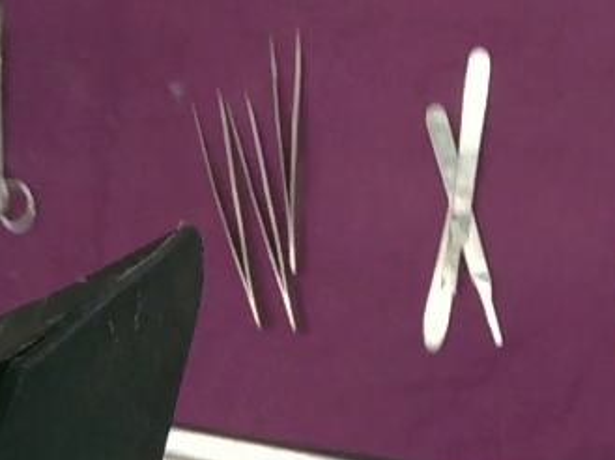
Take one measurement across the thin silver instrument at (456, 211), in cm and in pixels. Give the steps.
Actual size ≈ 15.9 cm
Opposite edges: (433, 351), (485, 48)
Size in pixels = √((485 − 433)² + (351 − 48)²) = 307 px
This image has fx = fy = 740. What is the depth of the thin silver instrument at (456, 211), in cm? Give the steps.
Distance = focal length × actual size / size in pixels = 740 × 15.9 / 307 = 38.3 cm
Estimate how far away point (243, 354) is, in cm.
40.7
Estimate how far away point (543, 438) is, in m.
0.375
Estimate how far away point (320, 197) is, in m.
0.398
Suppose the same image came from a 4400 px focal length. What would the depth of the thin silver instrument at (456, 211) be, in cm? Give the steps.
Distance = focal length × actual size / size in pixels = 4400 × 15.9 / 307 = 227.9 cm
